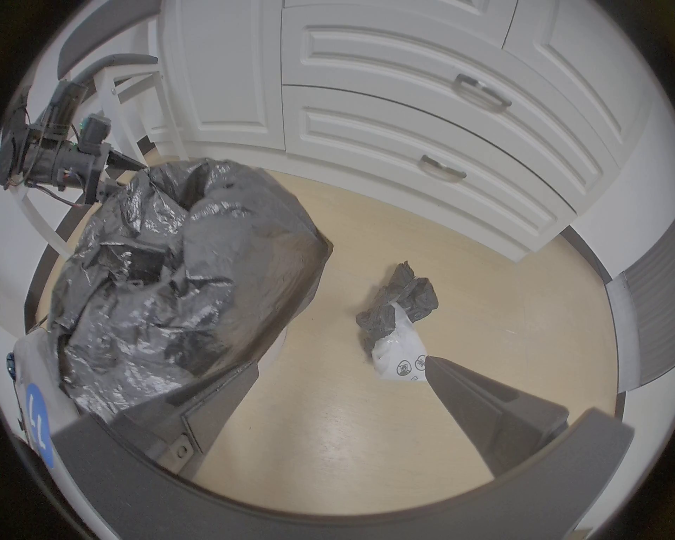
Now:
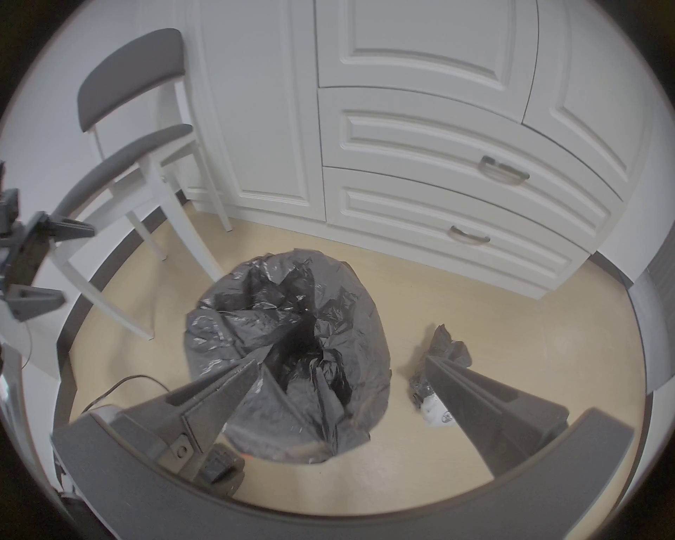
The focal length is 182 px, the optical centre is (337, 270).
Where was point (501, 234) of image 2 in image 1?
[479, 171]
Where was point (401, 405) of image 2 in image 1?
[350, 352]
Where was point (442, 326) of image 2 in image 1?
[404, 263]
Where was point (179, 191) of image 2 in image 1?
[144, 136]
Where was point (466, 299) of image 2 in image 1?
[437, 245]
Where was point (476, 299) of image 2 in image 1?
[447, 246]
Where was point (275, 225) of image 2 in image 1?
[234, 160]
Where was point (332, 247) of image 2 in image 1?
[292, 181]
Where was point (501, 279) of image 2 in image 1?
[477, 230]
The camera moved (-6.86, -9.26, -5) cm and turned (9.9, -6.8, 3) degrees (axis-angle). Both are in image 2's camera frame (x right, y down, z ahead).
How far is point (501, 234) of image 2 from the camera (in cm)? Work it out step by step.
In image 1: (479, 171)
Lens distortion: too large to triangulate
Depth by eye ≈ 35.5 cm
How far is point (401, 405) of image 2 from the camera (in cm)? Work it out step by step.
In image 1: (350, 352)
Lens distortion: too large to triangulate
Depth by eye ≈ 31.5 cm
